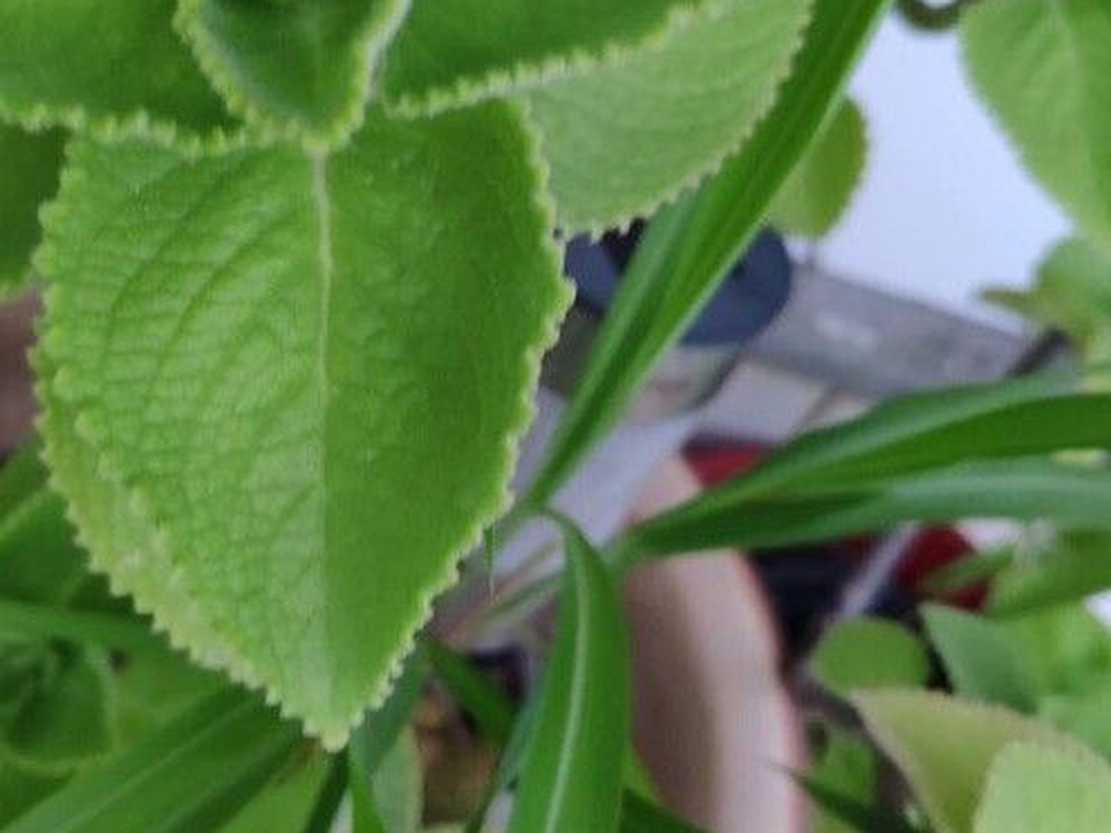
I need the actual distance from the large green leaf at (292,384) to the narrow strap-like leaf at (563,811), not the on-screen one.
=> 102 millimeters.
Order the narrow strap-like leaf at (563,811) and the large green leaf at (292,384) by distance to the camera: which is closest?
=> The large green leaf.
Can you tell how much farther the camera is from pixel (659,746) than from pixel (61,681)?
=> 81 millimeters.
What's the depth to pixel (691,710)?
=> 523 millimeters.
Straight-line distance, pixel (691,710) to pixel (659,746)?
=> 10 millimeters.
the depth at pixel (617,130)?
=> 389 millimeters.
